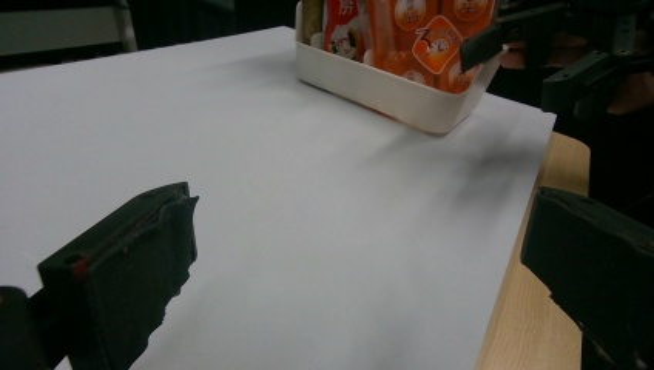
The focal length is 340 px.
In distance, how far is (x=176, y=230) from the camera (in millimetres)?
80

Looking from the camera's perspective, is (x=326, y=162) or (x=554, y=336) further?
(x=326, y=162)

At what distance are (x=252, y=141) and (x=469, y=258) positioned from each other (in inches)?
8.13

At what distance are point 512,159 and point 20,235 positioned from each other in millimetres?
409

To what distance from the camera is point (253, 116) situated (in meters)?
0.348

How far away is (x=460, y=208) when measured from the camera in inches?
10.70

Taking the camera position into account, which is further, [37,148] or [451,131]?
[451,131]

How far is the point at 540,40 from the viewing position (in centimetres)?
27.0

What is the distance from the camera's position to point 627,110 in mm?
291

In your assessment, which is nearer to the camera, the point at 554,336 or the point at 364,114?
the point at 554,336

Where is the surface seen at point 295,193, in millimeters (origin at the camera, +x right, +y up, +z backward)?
(-25, -6, -258)

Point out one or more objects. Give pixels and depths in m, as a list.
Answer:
- white tub (401, 96): 0.358 m

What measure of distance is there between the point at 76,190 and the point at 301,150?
0.566ft

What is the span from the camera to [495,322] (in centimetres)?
21.2

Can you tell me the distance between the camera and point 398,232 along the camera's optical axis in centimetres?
24.0

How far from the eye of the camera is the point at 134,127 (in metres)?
0.303

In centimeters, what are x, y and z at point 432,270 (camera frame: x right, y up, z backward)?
(6.8, -5.5, -21.6)

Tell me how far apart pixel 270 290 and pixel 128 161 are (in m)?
0.164
